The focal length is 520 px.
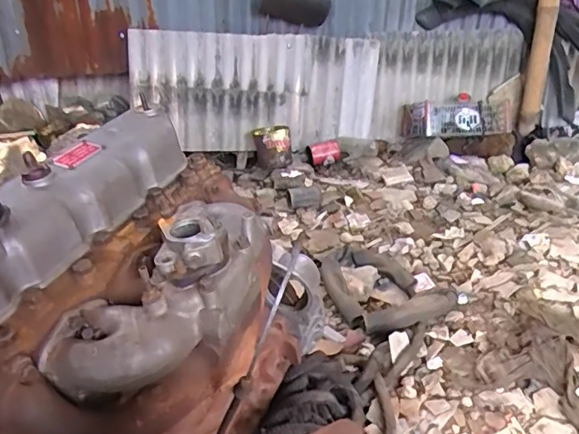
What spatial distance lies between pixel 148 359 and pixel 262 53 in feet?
5.95

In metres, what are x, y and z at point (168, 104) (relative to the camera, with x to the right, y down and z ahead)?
(-0.496, -0.462, 2.131)

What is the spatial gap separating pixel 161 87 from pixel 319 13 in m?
0.72

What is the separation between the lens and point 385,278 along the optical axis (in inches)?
59.68

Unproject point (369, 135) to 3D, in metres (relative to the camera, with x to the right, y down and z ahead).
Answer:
(0.385, -0.389, 2.484)

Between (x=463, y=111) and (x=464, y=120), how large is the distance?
1.77 inches

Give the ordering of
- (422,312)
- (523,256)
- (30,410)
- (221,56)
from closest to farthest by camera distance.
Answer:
(30,410) < (422,312) < (523,256) < (221,56)

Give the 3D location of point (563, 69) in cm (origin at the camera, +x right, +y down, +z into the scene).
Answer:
(120.9, -64.8, 228.9)

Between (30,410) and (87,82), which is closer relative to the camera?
(30,410)

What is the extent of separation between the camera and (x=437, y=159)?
2173 mm

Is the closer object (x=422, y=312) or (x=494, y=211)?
(x=422, y=312)

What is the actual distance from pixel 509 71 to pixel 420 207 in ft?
3.12

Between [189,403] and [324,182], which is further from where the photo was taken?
[324,182]

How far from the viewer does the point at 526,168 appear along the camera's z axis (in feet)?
6.97

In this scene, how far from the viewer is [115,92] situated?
2.26 m

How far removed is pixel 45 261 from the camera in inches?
22.19

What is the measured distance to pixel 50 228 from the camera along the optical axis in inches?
22.65

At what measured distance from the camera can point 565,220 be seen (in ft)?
5.82

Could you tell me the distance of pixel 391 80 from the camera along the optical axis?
7.786ft

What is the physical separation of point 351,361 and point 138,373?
76.9 centimetres

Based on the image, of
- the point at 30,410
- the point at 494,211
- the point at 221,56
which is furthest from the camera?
the point at 221,56

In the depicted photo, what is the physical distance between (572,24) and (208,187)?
2108mm

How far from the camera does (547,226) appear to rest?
173.3cm
